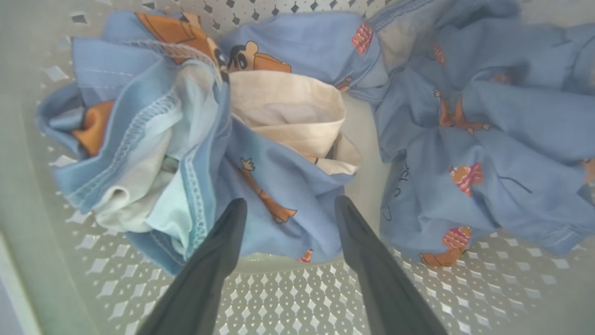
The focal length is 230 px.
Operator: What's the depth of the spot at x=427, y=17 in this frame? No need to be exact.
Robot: It's roughly 13 centimeters from the lens.
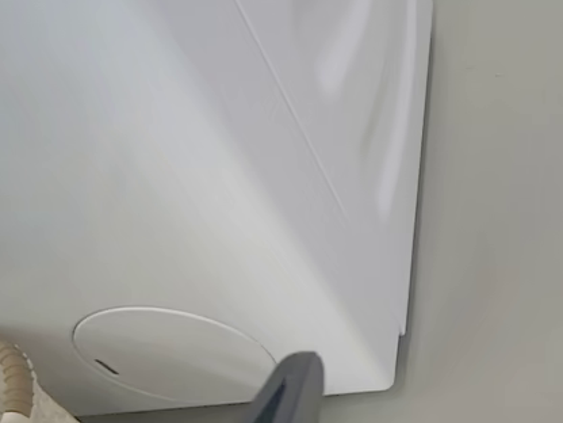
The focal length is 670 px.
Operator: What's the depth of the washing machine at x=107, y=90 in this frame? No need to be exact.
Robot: It's roughly 24 centimeters from the lens.
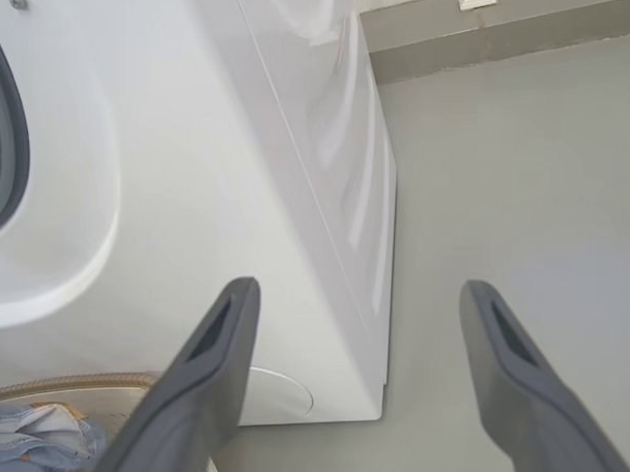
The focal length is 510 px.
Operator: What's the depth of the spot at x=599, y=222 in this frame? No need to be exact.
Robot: It's roughly 57 centimeters from the lens.
